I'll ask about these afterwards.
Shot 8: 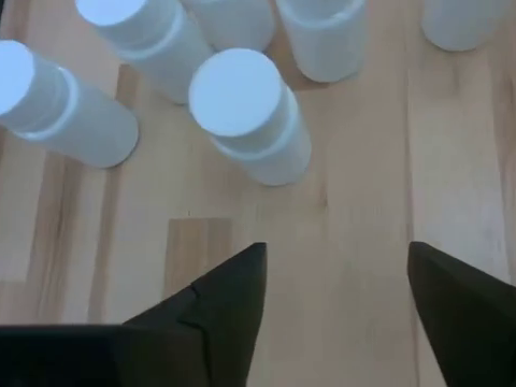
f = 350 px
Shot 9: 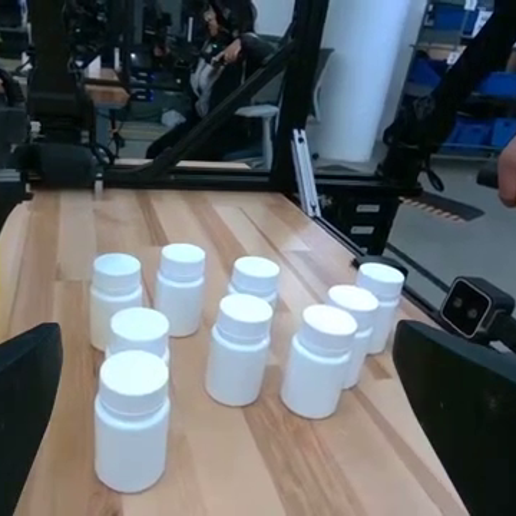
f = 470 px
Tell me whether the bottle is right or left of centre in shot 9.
left
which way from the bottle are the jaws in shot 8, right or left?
right
